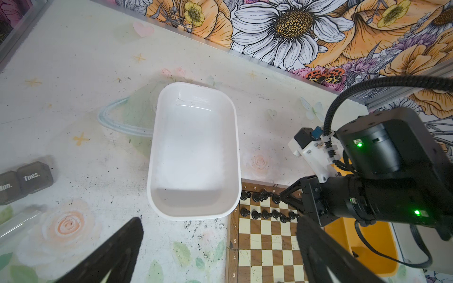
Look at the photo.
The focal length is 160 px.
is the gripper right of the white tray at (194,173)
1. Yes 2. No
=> 1.
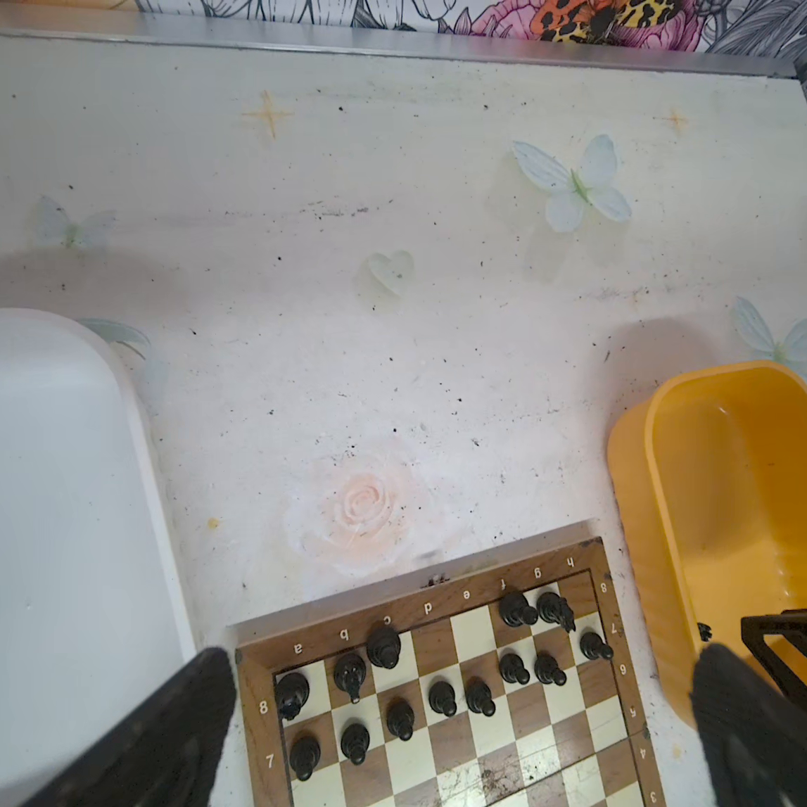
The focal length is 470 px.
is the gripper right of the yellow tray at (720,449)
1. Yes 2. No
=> 2.
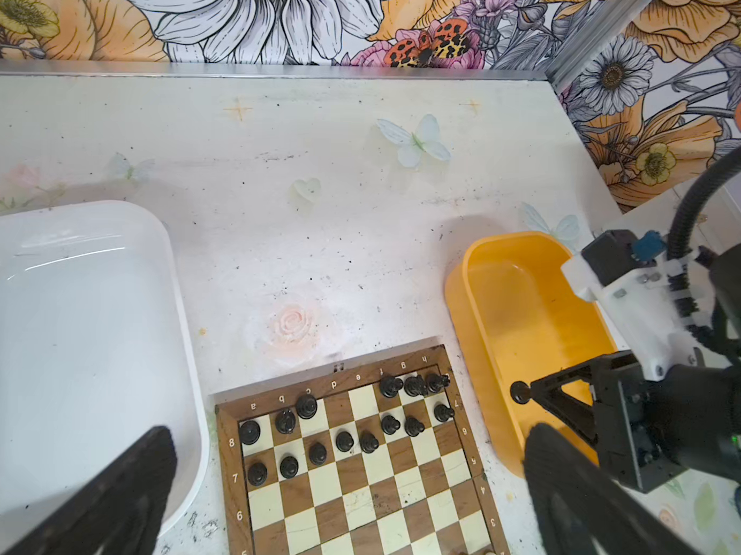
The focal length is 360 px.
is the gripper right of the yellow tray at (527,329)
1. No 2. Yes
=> 1.
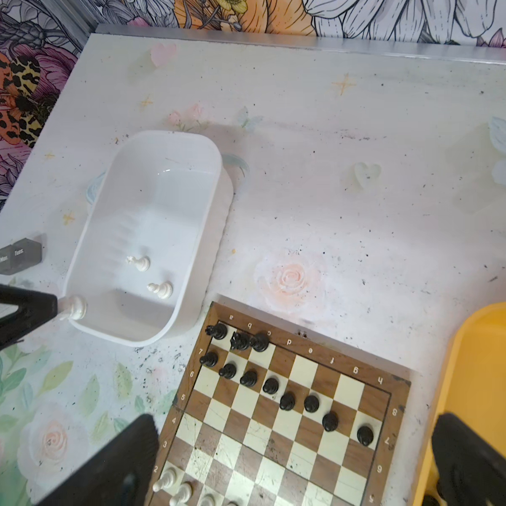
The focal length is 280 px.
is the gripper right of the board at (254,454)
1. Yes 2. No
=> 1.
